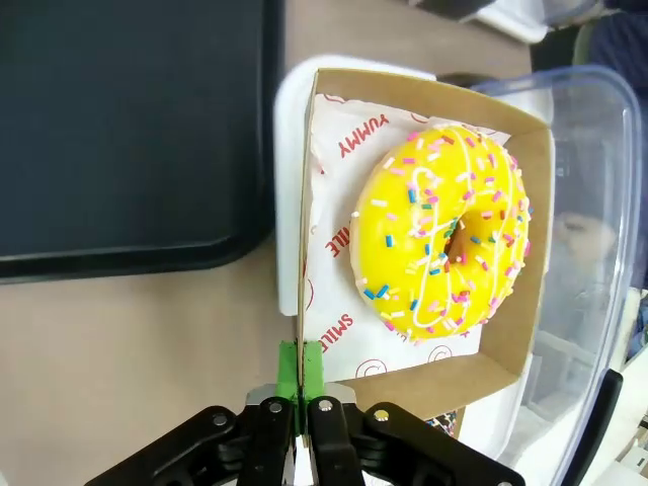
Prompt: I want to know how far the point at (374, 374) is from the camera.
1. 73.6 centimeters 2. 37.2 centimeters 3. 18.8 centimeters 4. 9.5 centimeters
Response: 3

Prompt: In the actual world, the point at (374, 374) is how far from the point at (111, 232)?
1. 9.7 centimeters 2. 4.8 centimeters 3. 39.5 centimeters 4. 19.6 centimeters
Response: 4

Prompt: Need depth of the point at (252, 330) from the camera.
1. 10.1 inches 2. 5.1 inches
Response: 1

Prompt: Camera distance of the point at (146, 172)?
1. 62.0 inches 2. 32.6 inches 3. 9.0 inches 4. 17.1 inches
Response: 3

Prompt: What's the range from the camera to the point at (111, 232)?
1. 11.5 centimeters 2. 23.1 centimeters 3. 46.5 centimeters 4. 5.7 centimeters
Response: 2

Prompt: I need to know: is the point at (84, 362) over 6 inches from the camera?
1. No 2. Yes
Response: 2

